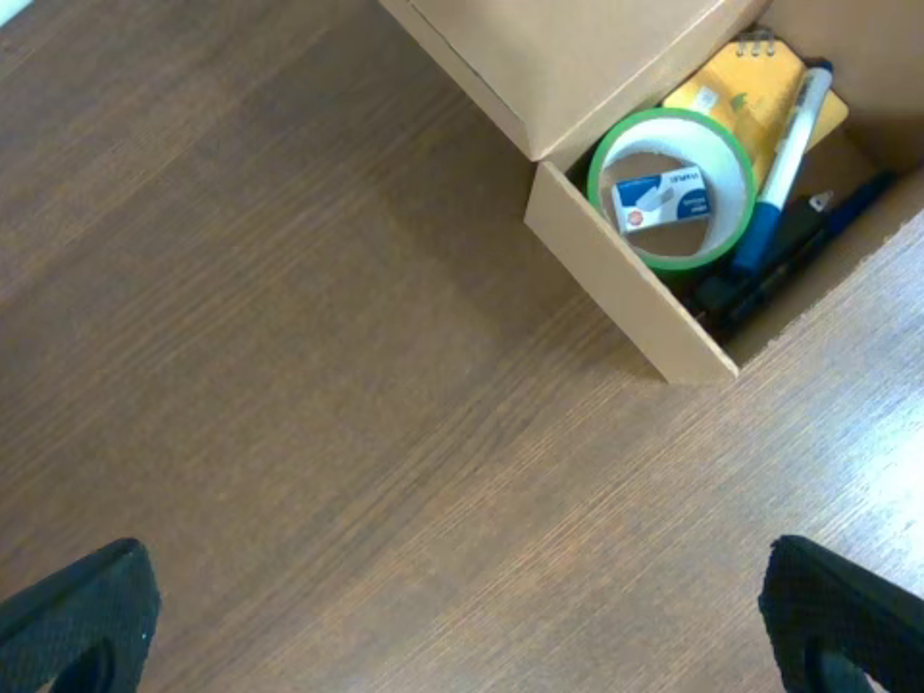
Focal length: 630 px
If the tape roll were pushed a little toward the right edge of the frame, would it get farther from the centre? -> yes
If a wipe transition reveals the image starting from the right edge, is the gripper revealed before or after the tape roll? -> after
